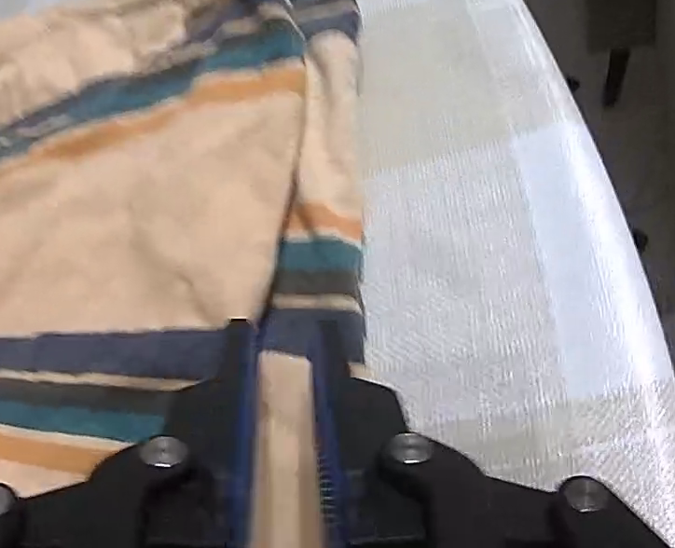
Say the depth of the spot at pixel x=49, y=216. Report lengths in centimetres. Answer in a sentence. -> The camera is separated from the spot at pixel x=49, y=216 by 20.2 cm.
Depth estimate for the spot at pixel x=578, y=298, please. Report lengths in centimetres. Answer in a sentence. -> The distance between the lens and the spot at pixel x=578, y=298 is 14.1 cm.
Which is farther out, the spot at pixel x=235, y=517 or the spot at pixel x=629, y=370? Answer in a sentence. -> From the camera's viewpoint, the farther of the spot at pixel x=235, y=517 and the spot at pixel x=629, y=370 is the spot at pixel x=629, y=370.
Find the depth of the spot at pixel x=173, y=541. Report lengths in centimetres. Answer in a sentence. -> Relative to the camera, the spot at pixel x=173, y=541 sits at a depth of 6.8 cm.
Estimate depth: the spot at pixel x=556, y=404. Report lengths in centimetres. Answer in a sentence. -> From the viewpoint of this photo, the spot at pixel x=556, y=404 is 13.3 cm away.
